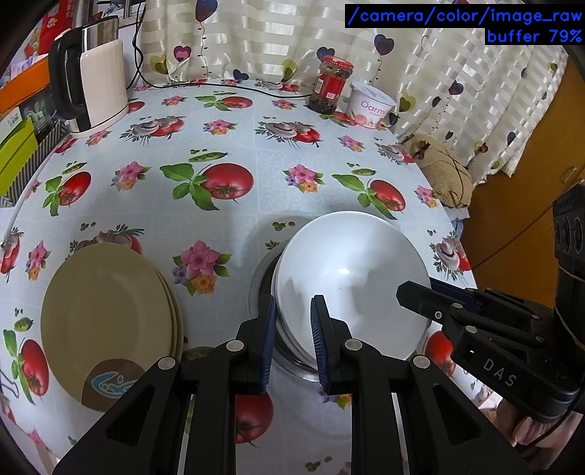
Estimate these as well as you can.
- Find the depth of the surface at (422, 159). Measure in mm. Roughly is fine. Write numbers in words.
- Five hundred sixty-five millimetres.
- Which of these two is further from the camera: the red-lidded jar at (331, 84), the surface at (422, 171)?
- The surface at (422, 171).
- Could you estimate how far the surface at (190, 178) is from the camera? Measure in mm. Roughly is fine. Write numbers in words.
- Two hundred fifty-five millimetres.
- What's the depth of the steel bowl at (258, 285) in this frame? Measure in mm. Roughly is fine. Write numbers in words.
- One hundred seventy-four millimetres.
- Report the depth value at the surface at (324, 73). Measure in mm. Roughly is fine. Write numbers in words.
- Three hundred fifty-seven millimetres.
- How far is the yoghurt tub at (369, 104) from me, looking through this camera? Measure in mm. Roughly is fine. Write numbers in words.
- Three hundred ninety-nine millimetres.
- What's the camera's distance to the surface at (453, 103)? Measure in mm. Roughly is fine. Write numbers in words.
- Five hundred eighteen millimetres.
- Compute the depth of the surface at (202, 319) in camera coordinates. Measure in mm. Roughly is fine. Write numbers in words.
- One hundred seventy-nine millimetres.
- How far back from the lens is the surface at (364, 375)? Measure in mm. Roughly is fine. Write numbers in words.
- Sixty millimetres.
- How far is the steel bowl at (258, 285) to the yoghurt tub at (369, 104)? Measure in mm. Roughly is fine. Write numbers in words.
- Four hundred fifty-two millimetres.
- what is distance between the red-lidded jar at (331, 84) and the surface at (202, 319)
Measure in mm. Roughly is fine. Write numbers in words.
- Four hundred sixty-seven millimetres.
